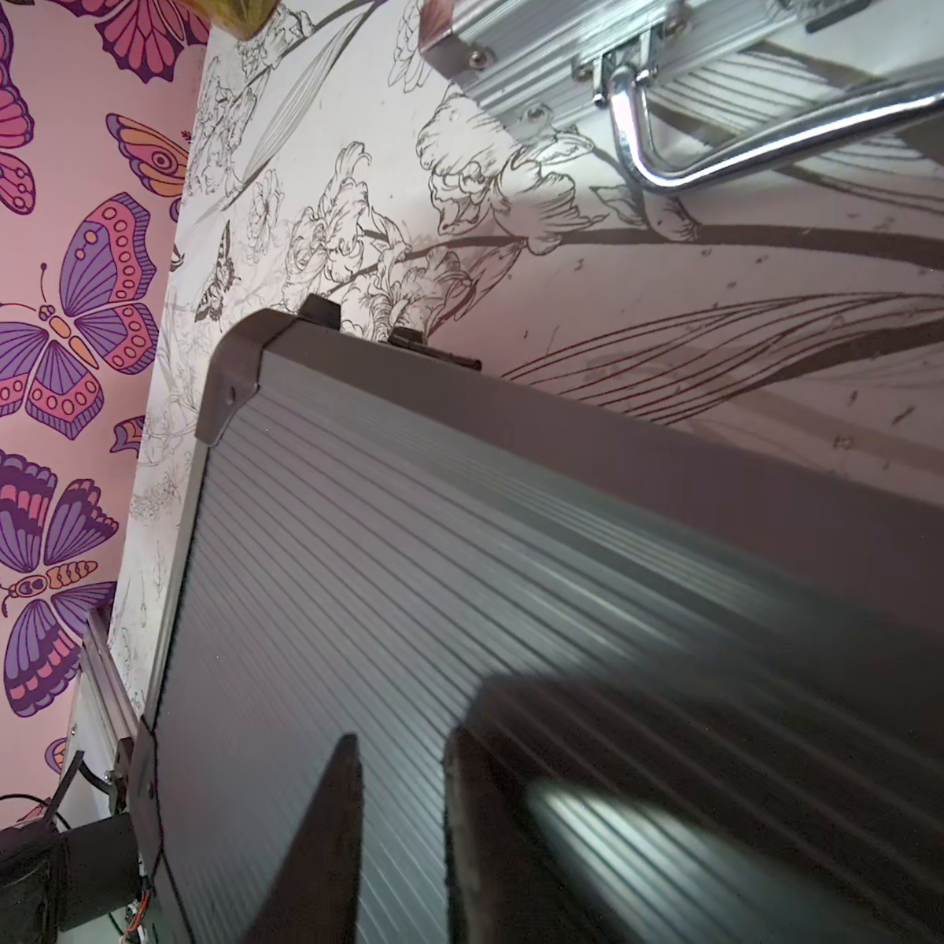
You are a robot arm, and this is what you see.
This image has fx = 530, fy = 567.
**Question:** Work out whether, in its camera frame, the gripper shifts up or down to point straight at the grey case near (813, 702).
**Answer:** Up.

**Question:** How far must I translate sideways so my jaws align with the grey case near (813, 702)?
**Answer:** 4.5 cm to the right.

